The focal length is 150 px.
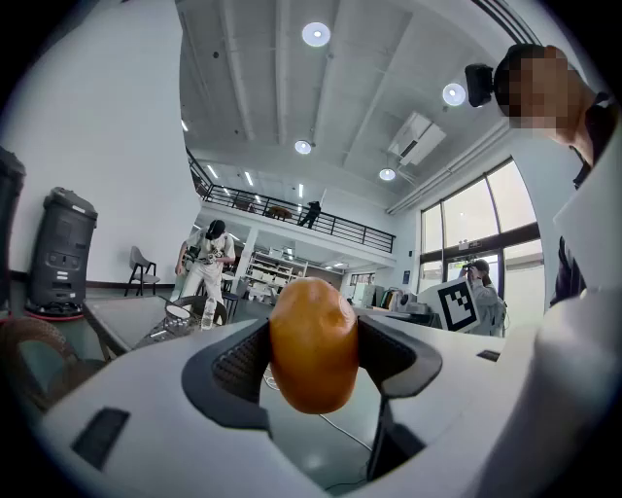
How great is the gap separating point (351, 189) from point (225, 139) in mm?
5856

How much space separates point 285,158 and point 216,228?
206.48 inches

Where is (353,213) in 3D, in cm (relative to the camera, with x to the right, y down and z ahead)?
(166.4, -141.6, 566.8)

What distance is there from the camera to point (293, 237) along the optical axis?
4.786m

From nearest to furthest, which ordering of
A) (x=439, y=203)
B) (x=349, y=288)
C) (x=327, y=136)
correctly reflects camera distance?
(x=439, y=203), (x=327, y=136), (x=349, y=288)

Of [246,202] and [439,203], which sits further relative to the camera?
[246,202]

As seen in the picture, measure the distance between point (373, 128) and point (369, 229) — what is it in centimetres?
350.7

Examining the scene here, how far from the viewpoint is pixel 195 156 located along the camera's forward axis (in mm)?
5045

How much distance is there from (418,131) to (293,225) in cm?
439.9

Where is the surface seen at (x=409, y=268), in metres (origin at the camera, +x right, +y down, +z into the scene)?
(3.198, 0.656, 4.266)

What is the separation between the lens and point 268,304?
14.409ft

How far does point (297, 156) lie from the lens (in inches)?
213.85

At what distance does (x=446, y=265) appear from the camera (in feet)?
10.408

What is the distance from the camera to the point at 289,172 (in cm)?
545.1

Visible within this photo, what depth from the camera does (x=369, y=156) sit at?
462.2cm

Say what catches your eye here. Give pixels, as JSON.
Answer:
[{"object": "food", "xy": [313, 343]}]

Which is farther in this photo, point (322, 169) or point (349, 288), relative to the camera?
point (349, 288)

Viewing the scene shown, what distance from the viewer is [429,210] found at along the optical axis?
423.1 centimetres
